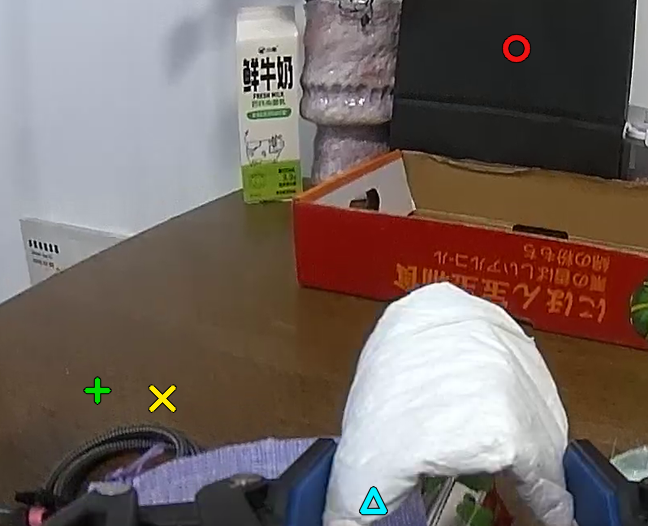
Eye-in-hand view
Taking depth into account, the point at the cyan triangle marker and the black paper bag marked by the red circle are 0.561 metres apart.
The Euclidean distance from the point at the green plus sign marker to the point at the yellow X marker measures 0.049 metres.
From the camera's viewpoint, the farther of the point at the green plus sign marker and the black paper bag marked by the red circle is the black paper bag marked by the red circle.
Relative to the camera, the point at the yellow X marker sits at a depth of 0.351 metres.
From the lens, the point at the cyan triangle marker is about 0.109 metres away.
